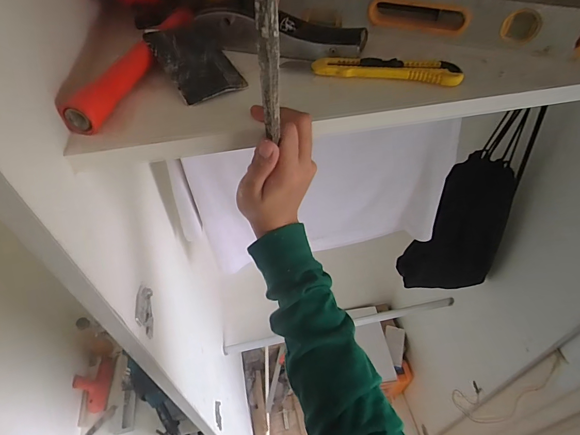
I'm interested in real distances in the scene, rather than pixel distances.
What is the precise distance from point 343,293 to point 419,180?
1.379 meters

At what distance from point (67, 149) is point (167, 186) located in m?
0.319

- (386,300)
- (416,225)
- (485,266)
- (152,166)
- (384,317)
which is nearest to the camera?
(152,166)

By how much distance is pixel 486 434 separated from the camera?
1259 mm

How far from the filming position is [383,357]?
5.127 ft

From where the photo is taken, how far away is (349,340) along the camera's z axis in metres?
0.329

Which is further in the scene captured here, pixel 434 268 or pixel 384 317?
pixel 384 317

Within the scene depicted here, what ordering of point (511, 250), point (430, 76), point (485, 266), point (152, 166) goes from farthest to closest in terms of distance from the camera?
1. point (511, 250)
2. point (485, 266)
3. point (152, 166)
4. point (430, 76)

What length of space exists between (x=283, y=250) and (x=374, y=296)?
1.595 metres

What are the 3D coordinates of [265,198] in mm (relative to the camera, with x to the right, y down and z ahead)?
(-22, -17, 317)

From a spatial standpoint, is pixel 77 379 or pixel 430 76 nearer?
pixel 430 76

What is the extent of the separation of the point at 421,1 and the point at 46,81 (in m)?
0.385

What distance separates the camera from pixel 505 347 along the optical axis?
3.339 feet

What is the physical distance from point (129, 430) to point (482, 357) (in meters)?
1.068

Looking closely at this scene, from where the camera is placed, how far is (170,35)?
373mm

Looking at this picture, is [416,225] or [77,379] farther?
[77,379]

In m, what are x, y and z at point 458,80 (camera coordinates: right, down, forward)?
(0.159, -0.129, 0.336)

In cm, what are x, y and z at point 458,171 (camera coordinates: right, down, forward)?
(37.0, -10.0, 78.6)

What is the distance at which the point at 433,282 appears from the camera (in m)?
0.938

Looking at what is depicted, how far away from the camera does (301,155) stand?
0.309 metres

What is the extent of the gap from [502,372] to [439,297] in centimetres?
28.7

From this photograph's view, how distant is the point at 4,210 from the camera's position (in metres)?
0.226

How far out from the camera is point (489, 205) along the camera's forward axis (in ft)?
2.477
